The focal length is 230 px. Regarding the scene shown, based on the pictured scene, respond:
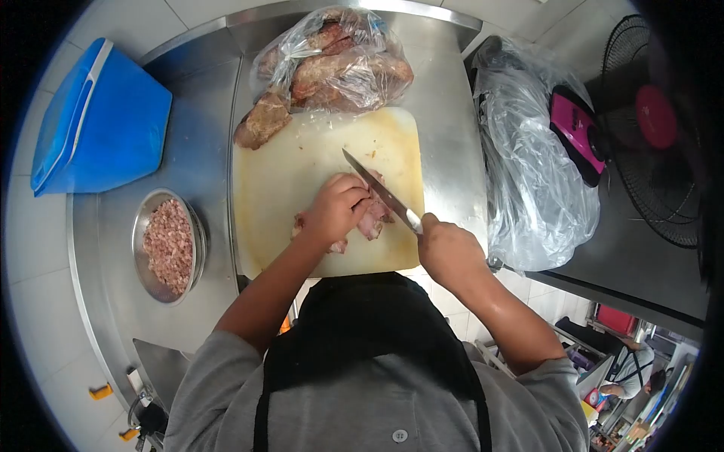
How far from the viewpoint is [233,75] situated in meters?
0.421

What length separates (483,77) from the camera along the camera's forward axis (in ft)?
1.432

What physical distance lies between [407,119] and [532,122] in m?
0.298

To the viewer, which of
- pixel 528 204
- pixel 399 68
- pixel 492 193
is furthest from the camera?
pixel 492 193

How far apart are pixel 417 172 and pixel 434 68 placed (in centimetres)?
31.5

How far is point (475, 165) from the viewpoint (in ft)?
1.609

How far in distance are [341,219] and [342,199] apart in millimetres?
30

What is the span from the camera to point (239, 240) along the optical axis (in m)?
0.431

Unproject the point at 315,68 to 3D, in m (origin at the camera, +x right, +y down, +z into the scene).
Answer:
(-0.083, -0.292, 0.324)

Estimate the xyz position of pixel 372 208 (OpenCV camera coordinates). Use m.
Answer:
(0.019, -0.051, 0.447)

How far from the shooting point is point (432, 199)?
0.485 metres

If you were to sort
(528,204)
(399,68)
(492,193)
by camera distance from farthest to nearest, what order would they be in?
1. (492,193)
2. (528,204)
3. (399,68)

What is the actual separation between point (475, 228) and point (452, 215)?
0.069m

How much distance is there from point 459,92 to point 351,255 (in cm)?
48.6

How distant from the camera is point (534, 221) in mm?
432

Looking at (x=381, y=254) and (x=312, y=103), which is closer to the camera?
(x=312, y=103)

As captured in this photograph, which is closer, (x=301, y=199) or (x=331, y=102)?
(x=331, y=102)

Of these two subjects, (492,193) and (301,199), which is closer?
(301,199)

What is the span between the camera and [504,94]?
0.394 m

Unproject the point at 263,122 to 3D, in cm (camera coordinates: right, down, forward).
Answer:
(-18.3, -20.9, 36.5)

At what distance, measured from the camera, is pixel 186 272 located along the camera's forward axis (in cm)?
38.6

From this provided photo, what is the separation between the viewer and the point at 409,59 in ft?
1.502

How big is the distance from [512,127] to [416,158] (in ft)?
0.809
